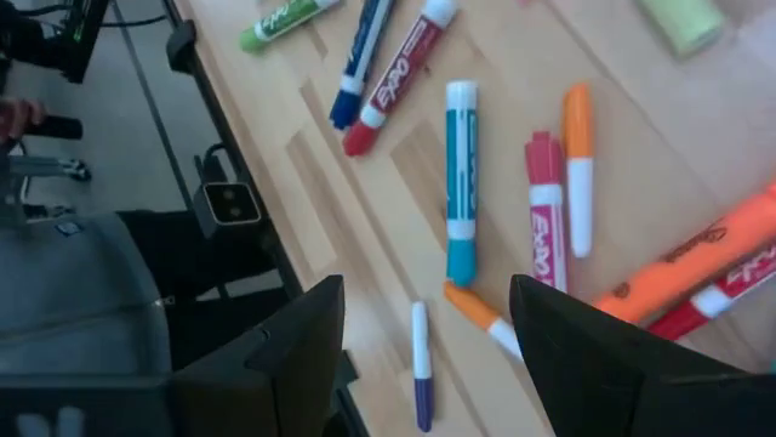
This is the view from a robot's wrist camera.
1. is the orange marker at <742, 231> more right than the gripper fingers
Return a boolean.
true
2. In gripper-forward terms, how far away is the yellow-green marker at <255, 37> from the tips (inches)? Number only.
11.0
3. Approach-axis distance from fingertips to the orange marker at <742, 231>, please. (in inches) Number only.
2.1
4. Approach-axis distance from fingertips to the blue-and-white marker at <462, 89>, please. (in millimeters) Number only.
144
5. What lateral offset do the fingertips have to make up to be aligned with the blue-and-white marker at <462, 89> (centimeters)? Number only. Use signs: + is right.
3.1
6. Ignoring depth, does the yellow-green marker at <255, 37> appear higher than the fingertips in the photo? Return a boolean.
true
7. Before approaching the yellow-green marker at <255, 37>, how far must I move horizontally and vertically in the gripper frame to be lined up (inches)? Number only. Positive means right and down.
(-5.1, -3.4)
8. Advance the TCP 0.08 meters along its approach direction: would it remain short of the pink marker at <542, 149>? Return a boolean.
true
